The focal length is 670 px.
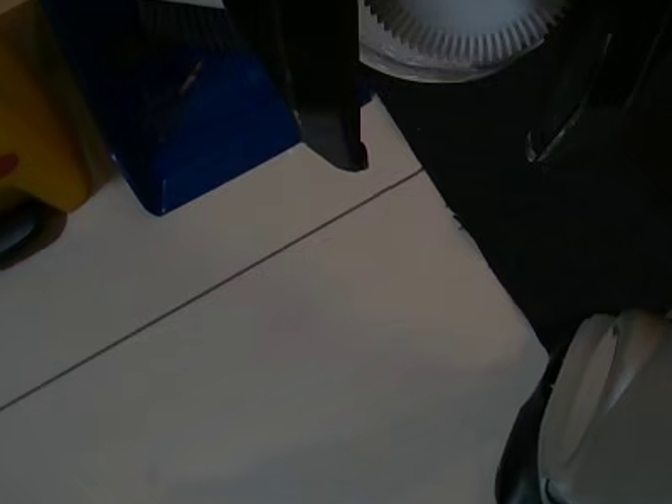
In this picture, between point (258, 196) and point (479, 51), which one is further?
point (258, 196)

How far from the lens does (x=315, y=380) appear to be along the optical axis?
64.4 cm

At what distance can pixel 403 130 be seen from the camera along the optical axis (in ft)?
2.364

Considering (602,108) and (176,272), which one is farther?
(176,272)

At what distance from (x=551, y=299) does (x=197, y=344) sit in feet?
1.151

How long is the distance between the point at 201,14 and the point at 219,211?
0.200 m

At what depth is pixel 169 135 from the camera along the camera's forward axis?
77.1 cm

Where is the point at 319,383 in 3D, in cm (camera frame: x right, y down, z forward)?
(-1.5, 12.6, 64.2)

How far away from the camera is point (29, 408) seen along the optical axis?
69.5cm

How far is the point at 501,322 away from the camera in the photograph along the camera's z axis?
623 mm

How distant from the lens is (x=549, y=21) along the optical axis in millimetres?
80

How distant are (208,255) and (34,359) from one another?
204 millimetres

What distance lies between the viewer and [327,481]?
24.09 inches

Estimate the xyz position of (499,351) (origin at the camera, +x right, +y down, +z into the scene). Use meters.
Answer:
(0.153, 0.094, 0.616)

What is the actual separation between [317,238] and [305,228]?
0.057 ft

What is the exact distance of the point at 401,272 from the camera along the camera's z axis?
0.661 metres

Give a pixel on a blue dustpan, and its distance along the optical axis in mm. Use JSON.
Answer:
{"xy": [174, 105], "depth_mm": 781}
